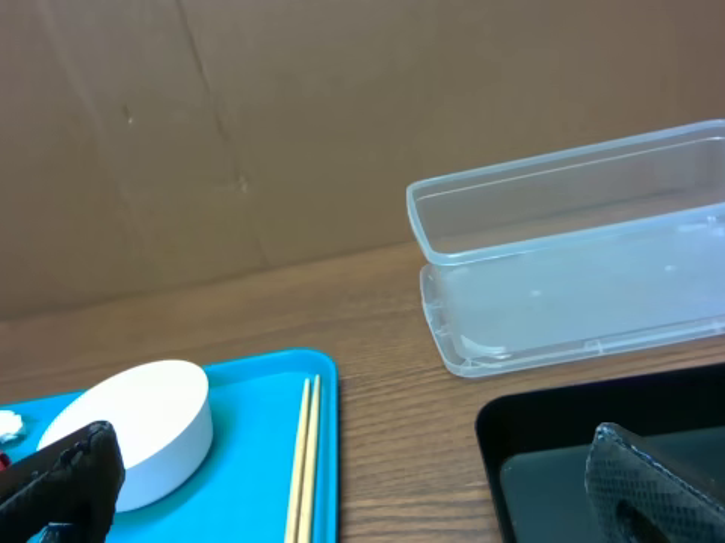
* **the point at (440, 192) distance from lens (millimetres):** 488
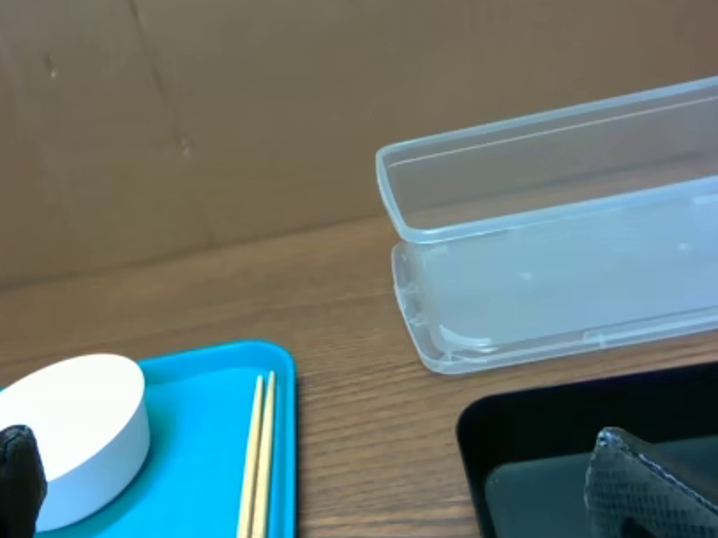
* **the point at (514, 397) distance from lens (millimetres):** 292
